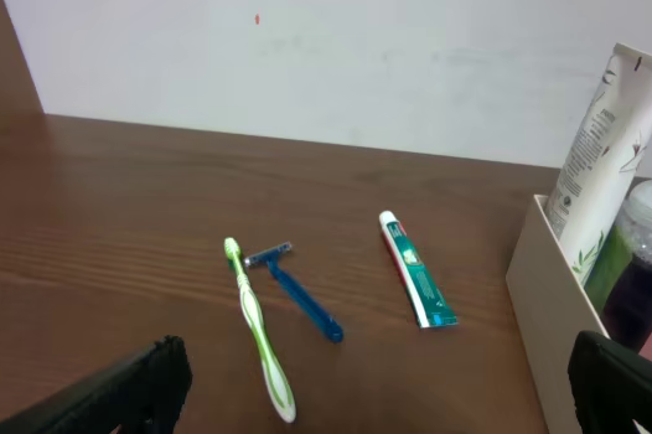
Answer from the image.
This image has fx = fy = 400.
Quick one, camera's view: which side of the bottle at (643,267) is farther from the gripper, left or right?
right
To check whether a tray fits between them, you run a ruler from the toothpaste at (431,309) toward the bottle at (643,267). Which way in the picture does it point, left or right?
right
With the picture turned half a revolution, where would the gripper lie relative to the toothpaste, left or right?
right
